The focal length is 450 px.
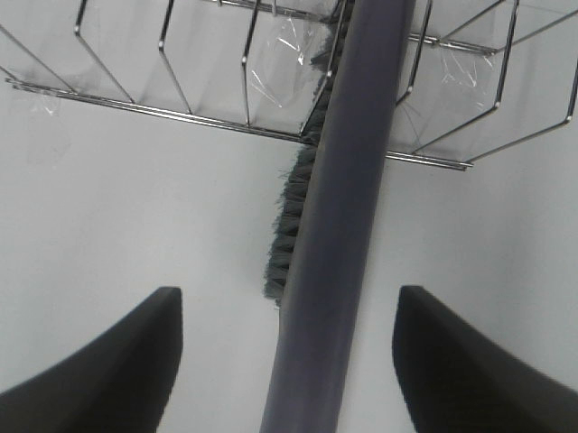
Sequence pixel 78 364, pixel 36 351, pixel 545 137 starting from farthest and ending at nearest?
1. pixel 545 137
2. pixel 36 351
3. pixel 78 364

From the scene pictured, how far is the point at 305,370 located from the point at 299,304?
2.5cm

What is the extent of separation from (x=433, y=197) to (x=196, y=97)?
16.8cm

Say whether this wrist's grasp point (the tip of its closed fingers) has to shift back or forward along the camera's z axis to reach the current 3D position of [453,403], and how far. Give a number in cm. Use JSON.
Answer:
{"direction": "back", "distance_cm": 3.5}

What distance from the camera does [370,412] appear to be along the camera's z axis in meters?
0.29

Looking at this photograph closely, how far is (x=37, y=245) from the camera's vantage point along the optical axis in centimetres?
28.4

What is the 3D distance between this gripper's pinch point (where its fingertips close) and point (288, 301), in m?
0.08

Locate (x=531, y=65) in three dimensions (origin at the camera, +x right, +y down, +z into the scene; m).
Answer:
(0.162, -0.091, 0.306)

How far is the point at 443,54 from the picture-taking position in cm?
30.3

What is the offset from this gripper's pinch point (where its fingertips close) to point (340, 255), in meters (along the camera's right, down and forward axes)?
(0.021, -0.009, 0.065)

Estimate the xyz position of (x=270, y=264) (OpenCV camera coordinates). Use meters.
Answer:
(-0.012, 0.041, 0.292)

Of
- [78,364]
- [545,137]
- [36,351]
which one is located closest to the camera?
[78,364]

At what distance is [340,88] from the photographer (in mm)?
208

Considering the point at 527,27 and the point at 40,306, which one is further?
the point at 527,27

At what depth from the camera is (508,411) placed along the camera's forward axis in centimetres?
6.7

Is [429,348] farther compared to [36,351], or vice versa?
[36,351]

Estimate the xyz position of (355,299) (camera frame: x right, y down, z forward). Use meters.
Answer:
(0.027, 0.041, 0.186)

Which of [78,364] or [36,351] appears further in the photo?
[36,351]

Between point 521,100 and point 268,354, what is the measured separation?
23.7cm

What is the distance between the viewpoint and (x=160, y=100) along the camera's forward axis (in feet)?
0.95

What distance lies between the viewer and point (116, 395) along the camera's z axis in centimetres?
7.6

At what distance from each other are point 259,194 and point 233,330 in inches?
3.51

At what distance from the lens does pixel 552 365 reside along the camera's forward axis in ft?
0.99

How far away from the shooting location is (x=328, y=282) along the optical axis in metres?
0.18

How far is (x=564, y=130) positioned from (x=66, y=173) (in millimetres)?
326

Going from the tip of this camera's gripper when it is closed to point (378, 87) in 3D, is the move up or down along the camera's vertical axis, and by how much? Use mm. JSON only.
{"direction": "up", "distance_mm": 82}

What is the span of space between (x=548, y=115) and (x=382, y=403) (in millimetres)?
221
